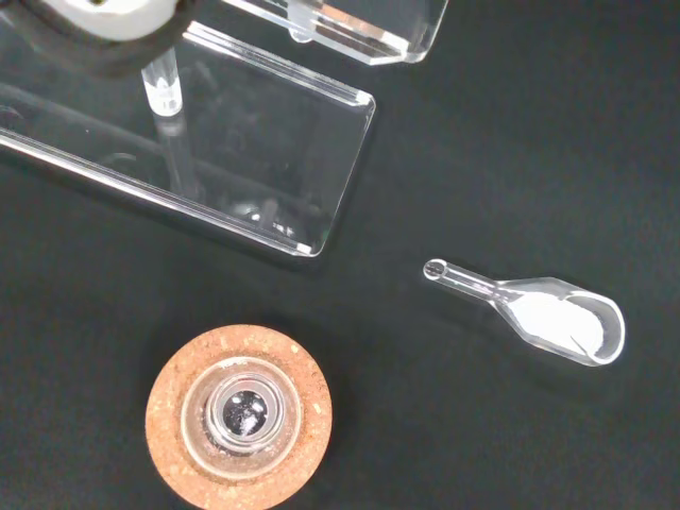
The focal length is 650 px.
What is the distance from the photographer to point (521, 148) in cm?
36.0

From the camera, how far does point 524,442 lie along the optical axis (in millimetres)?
323

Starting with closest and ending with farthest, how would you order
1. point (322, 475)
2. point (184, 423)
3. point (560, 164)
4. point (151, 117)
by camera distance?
point (184, 423), point (322, 475), point (151, 117), point (560, 164)

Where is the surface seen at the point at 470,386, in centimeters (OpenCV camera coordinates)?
(6.3, 6.5, 32.5)

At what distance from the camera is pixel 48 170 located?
31.5cm

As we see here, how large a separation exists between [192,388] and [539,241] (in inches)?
7.66

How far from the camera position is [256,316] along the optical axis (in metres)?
0.315

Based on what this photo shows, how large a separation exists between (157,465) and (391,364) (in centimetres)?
11.7

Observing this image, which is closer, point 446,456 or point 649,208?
point 446,456

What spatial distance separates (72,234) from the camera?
1.017ft

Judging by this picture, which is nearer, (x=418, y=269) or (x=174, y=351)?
(x=174, y=351)

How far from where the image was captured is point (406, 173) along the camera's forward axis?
0.346 m

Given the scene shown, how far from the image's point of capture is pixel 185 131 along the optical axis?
33.0 centimetres

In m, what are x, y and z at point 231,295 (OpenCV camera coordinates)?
(-0.055, 0.019, 0.315)

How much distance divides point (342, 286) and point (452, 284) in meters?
0.057

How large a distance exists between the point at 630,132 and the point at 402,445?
0.220 meters

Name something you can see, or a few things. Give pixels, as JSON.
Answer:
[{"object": "cork ring", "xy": [239, 418]}]

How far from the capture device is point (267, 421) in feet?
0.915
